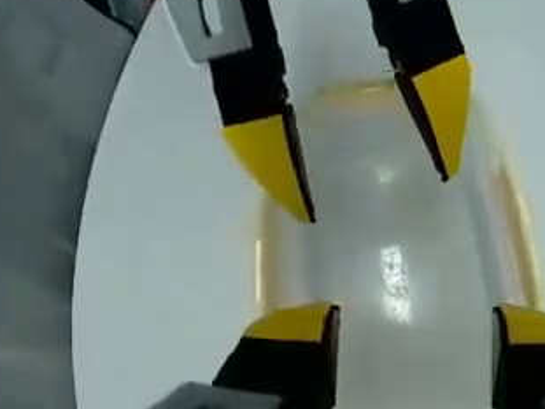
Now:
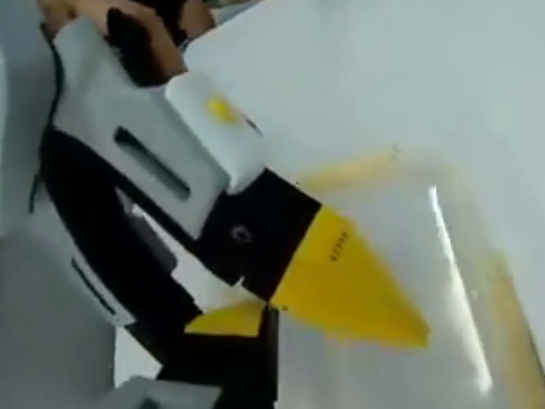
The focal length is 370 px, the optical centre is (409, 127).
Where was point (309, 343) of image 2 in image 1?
[309, 239]
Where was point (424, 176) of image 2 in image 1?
hidden
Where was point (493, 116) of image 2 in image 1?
[502, 76]
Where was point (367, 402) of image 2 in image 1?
[359, 302]
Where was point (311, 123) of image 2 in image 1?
[332, 35]
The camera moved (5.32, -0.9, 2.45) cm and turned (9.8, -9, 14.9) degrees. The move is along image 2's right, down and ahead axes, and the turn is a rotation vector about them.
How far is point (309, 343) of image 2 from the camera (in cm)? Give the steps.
Same point in image 1: (309, 239)
Lens distortion: too large to triangulate
Depth ~ 18.2 cm
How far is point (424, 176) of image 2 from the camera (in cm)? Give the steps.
Same point in image 1: hidden, so can't triangulate
Depth ~ 23.6 cm
